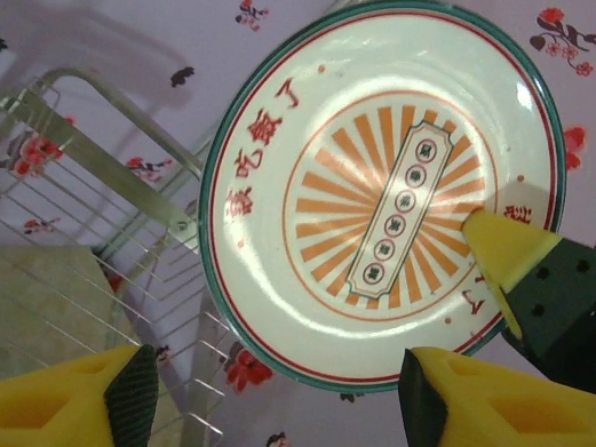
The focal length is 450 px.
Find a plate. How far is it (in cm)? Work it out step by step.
Position in the image: (388, 189)
Opposite edges: (280, 371), (476, 15)
Span in pixels = √((476 − 280)² + (371 − 15)²) = 406 px
Actual span ≈ 17.9 cm
Depth = focal length × actual span ÷ span in pixels = 450 × 17.9 ÷ 406 = 19.8 cm
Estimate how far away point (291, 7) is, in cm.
70.3
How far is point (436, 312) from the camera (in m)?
0.232
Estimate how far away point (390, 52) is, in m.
0.192
